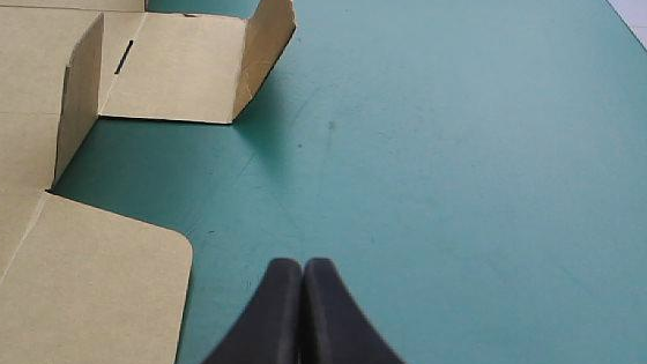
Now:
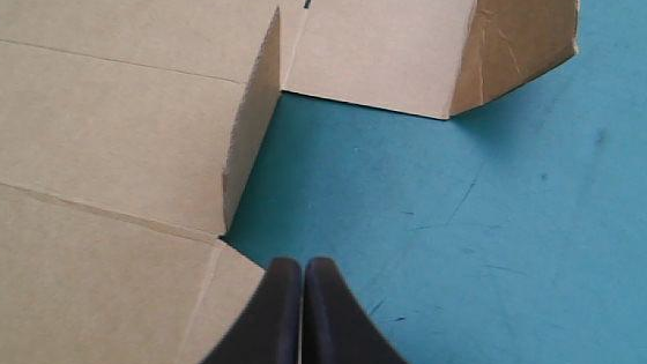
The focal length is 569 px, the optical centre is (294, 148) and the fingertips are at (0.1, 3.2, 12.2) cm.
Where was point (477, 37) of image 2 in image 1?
[243, 78]
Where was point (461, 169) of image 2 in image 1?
[245, 147]
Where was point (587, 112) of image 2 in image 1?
[320, 115]
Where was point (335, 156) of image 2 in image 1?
[147, 149]
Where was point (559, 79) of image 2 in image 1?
[299, 102]
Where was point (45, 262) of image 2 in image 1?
out of view
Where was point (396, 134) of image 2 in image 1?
[194, 134]
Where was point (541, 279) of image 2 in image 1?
[309, 194]
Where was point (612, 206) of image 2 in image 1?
[347, 155]
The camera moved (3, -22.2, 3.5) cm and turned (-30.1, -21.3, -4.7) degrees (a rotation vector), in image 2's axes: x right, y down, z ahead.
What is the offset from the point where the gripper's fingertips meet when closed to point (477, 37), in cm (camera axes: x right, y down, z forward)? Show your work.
In image 1: (243, 78)
Lens distortion: small
Without the rotation = (243, 78) rotated by (30.1, 21.3, 4.7) degrees = (503, -294)
Parallax in y = -294 − 37 = -331 px
Pixels from centre = -294 − 148 = -442 px
Depth = (focal length × move down − pixels from centre × move ahead) / parallax = (569 × (-22.2) − (-442) × 3.5) / (-331) = (-12631.8 − (-1547)) / (-331) = -11084.8 / (-331) = 33.5 cm
Right of the camera = (x − centre x) × depth / focal length = (477 − 294) × 33.5 / 569 = 10.8 cm
Down from the camera = (y − centre y) × depth / focal length = (37 − 148) × 33.5 / 569 = -6.5 cm
Offset = (right, down, depth) − fingertips = (10.8, -6.5, 33.5) − (0.1, 3.2, 12.2) = (10.7, -9.7, 21.3) cm
Between the fingers? no
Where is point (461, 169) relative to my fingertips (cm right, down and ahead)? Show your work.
In image 1: (245, 147)
Lens distortion: small
Without the rotation = (245, 147) rotated by (30.1, 21.3, 4.7) degrees = (491, -190)
Parallax in y = -190 − 169 = -359 px
Pixels from centre = -190 − 148 = -338 px
Depth = (focal length × move down − pixels from centre × move ahead) / parallax = (569 × (-22.2) − (-338) × 3.5) / (-359) = (-12631.8 − (-1183)) / (-359) = -11448.8 / (-359) = 31.9 cm
Right of the camera = (x − centre x) × depth / focal length = (461 − 294) × 31.9 / 569 = 9.4 cm
Down from the camera = (y − centre y) × depth / focal length = (169 − 148) × 31.9 / 569 = 1.2 cm
Offset = (right, down, depth) − fingertips = (9.4, 1.2, 31.9) − (0.1, 3.2, 12.2) = (9.3, -2.0, 19.7) cm
Between the fingers? no
